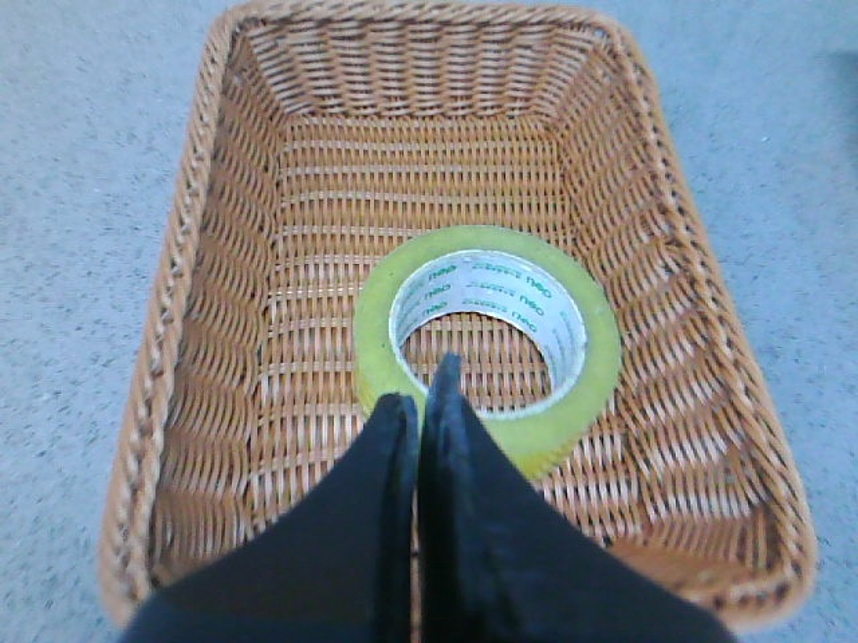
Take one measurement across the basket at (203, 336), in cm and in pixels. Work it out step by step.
Physical size: about 23.9 cm
Edges: (151, 309), (736, 317)
Size in the image = sqrt((736 - 151)^2 + (317 - 309)^2) = 585 px
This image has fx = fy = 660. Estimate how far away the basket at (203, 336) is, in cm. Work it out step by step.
Depth = focal length * physical size / size in the image = 660 * 23.9 / 585 = 27.0 cm
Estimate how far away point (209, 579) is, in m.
0.06
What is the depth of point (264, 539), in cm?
7.1
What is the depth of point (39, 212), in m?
0.36
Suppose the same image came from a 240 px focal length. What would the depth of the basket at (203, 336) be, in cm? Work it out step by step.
Depth = focal length * physical size / size in the image = 240 * 23.9 / 585 = 9.8 cm
